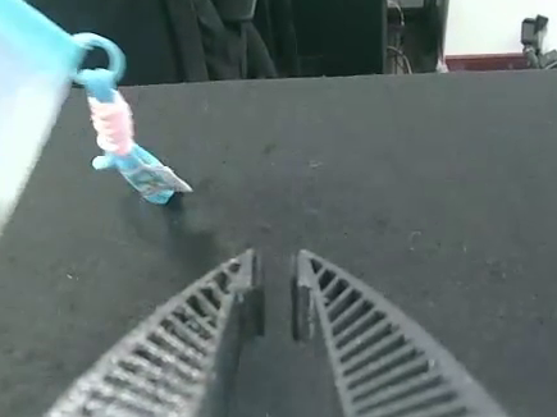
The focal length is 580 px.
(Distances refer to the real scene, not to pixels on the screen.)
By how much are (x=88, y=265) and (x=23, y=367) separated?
0.198ft

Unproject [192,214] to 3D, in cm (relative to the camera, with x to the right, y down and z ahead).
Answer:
(-4.8, 0.3, 32.9)

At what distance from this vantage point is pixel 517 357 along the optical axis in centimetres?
23.4

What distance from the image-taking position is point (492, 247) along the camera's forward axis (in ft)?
0.91

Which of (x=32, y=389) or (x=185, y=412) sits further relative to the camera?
(x=32, y=389)

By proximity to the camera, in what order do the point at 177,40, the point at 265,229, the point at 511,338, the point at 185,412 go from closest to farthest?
the point at 185,412
the point at 511,338
the point at 265,229
the point at 177,40

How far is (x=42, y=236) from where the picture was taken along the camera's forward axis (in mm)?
336

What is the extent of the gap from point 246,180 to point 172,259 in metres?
0.07

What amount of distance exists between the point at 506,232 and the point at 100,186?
0.24 m

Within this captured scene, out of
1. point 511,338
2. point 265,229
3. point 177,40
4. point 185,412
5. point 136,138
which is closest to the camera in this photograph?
point 185,412

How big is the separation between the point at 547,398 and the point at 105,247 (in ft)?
0.74

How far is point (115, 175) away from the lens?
366 mm

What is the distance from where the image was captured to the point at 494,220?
0.950 feet

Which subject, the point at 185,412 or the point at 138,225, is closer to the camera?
the point at 185,412

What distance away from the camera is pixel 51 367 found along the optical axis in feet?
0.89

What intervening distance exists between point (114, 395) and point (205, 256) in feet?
0.69

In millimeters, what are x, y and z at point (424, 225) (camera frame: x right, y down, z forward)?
(75, 9, 294)

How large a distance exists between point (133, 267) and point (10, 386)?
76mm

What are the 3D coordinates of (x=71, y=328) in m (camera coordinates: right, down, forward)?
(-0.098, 0.057, 0.285)

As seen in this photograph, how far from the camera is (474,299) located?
10.13 inches

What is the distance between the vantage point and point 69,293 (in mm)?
301

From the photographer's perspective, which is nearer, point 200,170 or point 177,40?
point 200,170

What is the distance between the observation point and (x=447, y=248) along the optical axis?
11.08 inches
